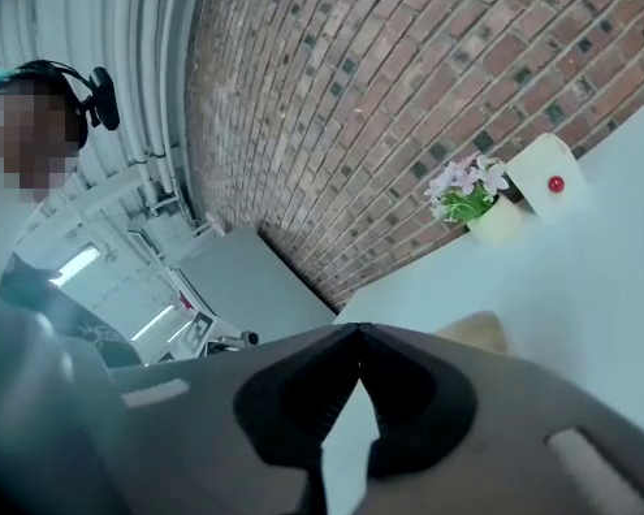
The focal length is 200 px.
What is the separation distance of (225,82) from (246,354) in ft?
3.863

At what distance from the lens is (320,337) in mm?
101

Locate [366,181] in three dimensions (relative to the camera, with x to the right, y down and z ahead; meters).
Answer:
(0.142, -0.251, 0.600)

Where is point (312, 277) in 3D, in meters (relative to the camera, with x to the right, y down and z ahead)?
(-0.060, 0.131, 1.284)

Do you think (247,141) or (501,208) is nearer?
(501,208)

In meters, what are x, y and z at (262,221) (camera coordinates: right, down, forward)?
(-0.394, -0.226, 1.263)

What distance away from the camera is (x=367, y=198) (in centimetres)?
63.9

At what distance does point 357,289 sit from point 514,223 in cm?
83.4

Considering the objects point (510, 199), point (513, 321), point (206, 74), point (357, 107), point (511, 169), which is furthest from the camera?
point (206, 74)

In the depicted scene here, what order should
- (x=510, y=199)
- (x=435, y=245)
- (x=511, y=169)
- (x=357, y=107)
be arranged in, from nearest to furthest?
(x=511, y=169)
(x=510, y=199)
(x=357, y=107)
(x=435, y=245)

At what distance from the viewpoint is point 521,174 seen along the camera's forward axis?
0.216m

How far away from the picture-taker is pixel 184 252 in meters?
1.658

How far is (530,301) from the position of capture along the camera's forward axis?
7.03 inches

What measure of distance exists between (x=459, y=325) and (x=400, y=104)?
0.515 metres

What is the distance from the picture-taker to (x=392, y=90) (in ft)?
1.207

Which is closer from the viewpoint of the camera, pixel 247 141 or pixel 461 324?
pixel 461 324

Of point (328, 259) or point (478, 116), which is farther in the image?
point (328, 259)

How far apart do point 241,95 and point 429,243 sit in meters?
1.024

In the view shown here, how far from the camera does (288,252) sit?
4.221 feet

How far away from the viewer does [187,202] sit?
2.272 meters

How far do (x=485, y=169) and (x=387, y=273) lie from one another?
60.9 centimetres

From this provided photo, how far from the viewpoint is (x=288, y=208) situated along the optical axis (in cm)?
98.5

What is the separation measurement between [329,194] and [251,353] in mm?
720
